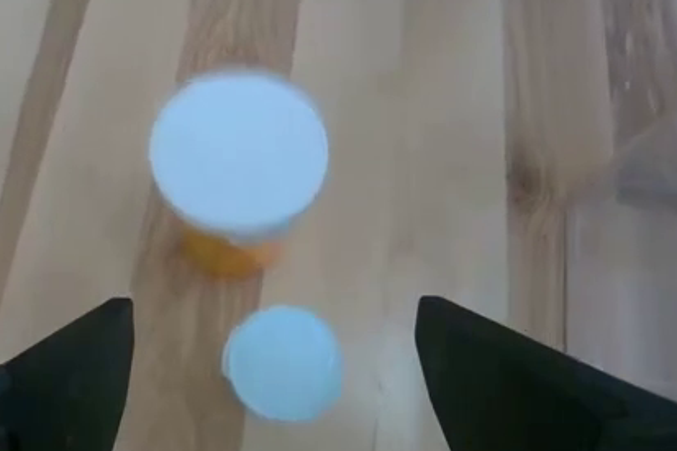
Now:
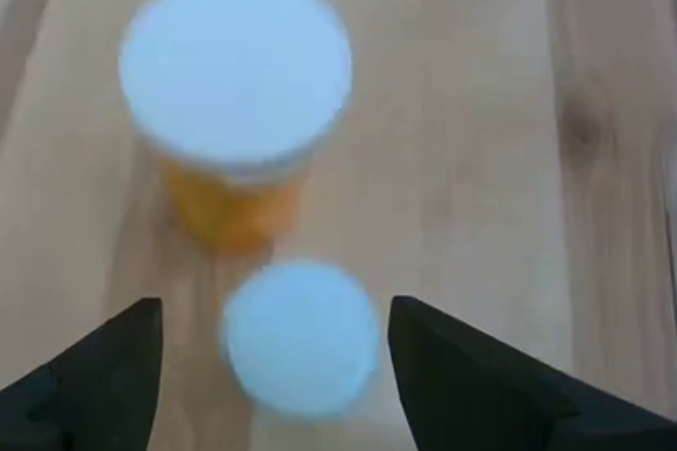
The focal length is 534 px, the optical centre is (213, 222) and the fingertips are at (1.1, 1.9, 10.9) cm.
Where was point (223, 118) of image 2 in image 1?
[229, 194]
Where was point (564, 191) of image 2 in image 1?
[509, 230]
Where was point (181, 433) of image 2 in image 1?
[185, 429]
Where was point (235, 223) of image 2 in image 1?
[232, 258]
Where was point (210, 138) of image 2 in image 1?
[217, 206]
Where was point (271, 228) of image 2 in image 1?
[262, 261]
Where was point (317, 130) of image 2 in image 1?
[299, 208]
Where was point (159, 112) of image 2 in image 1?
[179, 185]
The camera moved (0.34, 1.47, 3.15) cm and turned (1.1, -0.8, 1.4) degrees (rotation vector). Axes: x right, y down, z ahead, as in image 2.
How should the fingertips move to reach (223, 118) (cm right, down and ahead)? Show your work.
In image 1: (229, 194)
Lens distortion: small
Corrected for the turn = (229, 194) rotated by (-1.1, 0.8, -1.4) degrees = (236, 204)
Shift in y = 204 - 118 = 86 px
Pixels from centre = 204 - 222 = -18 px
Depth = (focal length * move down - pixels from centre * move ahead) / shift = (534 * 1.47 - (-18) * 3.15) / 86 = (784.98 - (-56.7)) / 86 = 841.68 / 86 = 9.8 cm
Right of the camera = (x - centre x) * depth / focal length = (223 - 213) * 9.8 / 534 = 0.2 cm
Down from the camera = (y - centre y) * depth / focal length = (118 - 222) * 9.8 / 534 = -1.9 cm
From the fingertips = (right, down, depth) - fingertips = (0.2, -1.9, 9.8) - (1.1, 1.9, 10.9) = (-0.9, -3.8, -1.1) cm
Between the fingers? no
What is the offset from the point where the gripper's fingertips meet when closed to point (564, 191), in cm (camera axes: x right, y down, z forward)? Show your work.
In image 1: (509, 230)
Lens distortion: small
Corrected for the turn = (509, 230) rotated by (-1.1, 0.8, -1.4) degrees = (519, 233)
Shift in x = 519 - 564 = -45 px
Pixels from centre = 519 - 213 = 306 px
Depth = (focal length * move right - pixels from centre * move ahead) / shift = (534 * 0.34 - 306 * 3.15) / (-45) = (181.56 - 963.9) / (-45) = -782.34 / (-45) = 17.4 cm
Right of the camera ≈ 11.6 cm
Down from the camera ≈ -1.0 cm
From the fingertips = (right, down, depth) - fingertips = (11.6, -1.0, 17.4) - (1.1, 1.9, 10.9) = (10.5, -2.9, 6.5) cm
Between the fingers? no
